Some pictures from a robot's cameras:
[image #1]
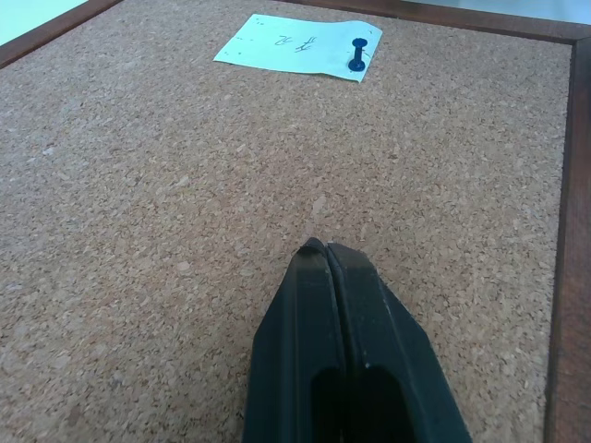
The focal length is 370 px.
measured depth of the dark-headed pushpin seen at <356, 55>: 166 millimetres
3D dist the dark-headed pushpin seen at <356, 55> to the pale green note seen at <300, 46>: 35 millimetres
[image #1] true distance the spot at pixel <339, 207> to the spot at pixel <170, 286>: 57 millimetres
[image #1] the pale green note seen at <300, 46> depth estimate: 185 millimetres
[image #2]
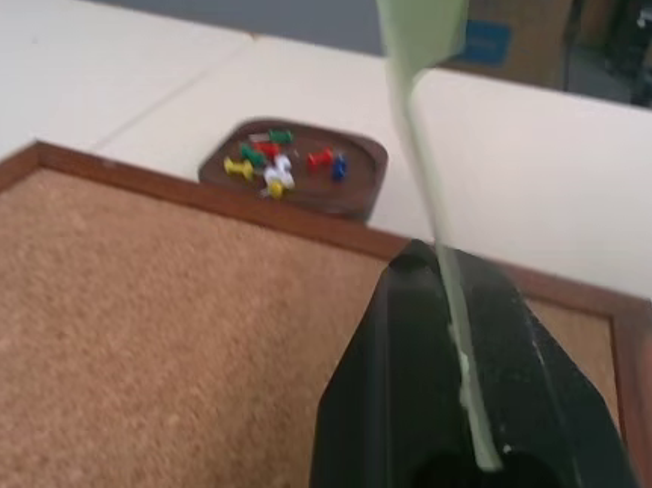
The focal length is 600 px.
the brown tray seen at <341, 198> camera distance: 290 millimetres
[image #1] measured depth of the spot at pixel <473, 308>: 95 millimetres
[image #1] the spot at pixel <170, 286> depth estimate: 103 millimetres
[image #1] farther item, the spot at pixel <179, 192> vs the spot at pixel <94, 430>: The spot at pixel <179, 192>
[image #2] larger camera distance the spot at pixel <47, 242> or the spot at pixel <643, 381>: The spot at pixel <47, 242>
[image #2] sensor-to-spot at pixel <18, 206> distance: 260 millimetres
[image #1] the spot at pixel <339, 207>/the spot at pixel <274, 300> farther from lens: The spot at pixel <339, 207>
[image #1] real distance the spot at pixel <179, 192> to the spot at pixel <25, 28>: 208 millimetres
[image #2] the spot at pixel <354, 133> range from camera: 375 millimetres
